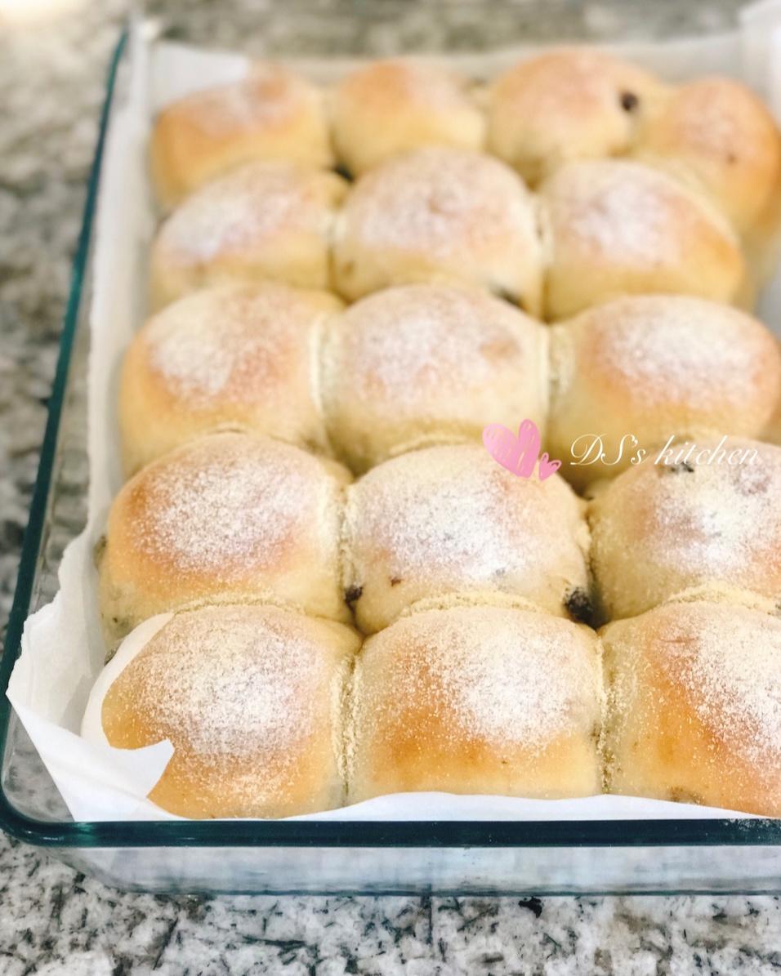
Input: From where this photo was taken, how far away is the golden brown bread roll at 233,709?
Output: 0.400 metres.
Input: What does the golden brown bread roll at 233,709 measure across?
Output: 0.067 metres.
